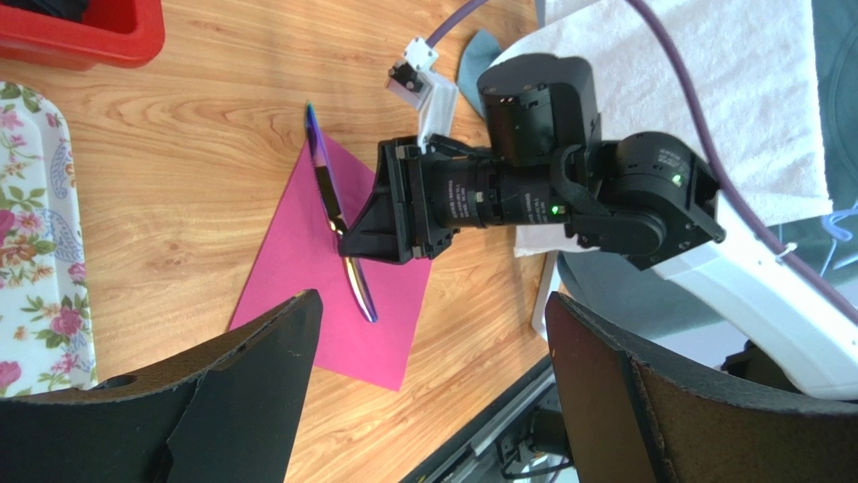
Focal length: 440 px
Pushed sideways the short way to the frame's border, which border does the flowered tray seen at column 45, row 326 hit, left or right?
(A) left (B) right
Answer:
(A)
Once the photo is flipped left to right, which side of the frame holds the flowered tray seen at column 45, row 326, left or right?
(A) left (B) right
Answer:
(B)
